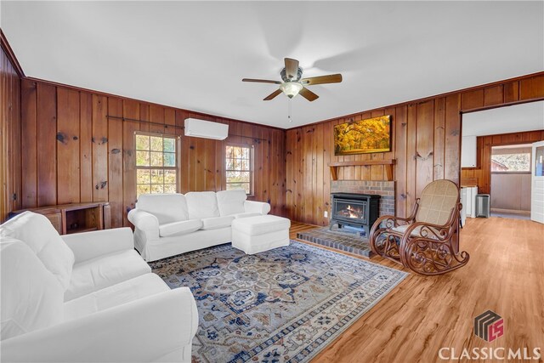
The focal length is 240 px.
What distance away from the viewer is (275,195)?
586cm

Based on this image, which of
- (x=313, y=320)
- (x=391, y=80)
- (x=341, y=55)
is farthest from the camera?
(x=391, y=80)

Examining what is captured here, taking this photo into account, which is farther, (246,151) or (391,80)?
(246,151)

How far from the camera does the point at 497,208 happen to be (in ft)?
25.8

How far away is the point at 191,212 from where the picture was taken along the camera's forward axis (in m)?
3.89

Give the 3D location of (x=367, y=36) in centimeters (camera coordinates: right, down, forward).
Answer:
(83, -125, 207)

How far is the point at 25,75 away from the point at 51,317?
3.37 meters

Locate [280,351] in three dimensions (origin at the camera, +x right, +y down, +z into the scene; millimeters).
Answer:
(53, 1121, 1572)

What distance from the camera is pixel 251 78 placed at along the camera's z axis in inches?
116

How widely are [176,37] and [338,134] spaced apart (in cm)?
354

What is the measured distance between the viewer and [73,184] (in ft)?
11.0

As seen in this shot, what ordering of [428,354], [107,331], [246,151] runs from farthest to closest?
[246,151] > [428,354] > [107,331]

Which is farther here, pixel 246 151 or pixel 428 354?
pixel 246 151

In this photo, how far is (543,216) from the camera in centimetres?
544

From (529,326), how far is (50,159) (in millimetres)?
5281

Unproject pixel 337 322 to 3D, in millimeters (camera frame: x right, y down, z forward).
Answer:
(512, 1110, 1876)

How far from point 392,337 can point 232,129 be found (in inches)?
171

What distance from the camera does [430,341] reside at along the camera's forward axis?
166 centimetres

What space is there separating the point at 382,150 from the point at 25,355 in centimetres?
457

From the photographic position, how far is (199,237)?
349 cm

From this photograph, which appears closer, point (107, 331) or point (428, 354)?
point (107, 331)

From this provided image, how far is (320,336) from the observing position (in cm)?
172

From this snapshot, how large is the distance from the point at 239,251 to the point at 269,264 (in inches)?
27.4
